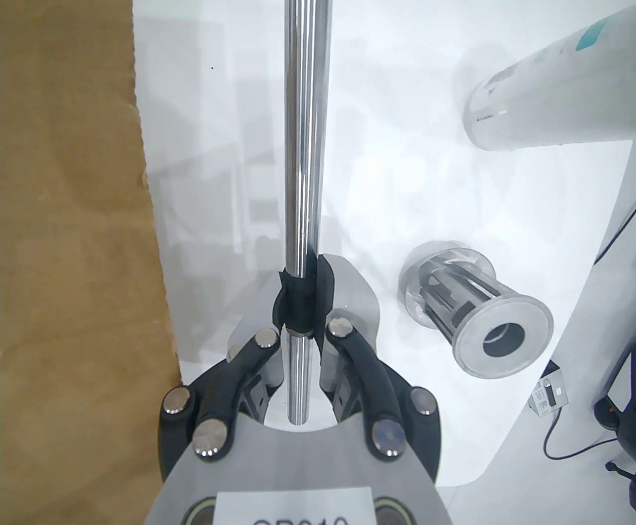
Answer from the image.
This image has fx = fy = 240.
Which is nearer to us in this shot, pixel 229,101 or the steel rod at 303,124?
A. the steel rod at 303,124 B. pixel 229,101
A
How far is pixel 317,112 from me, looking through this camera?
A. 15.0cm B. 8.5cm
B
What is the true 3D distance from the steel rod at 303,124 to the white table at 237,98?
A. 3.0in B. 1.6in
A
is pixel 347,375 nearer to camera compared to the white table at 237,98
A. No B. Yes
B
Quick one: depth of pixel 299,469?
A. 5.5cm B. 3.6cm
A
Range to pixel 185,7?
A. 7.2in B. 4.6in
B
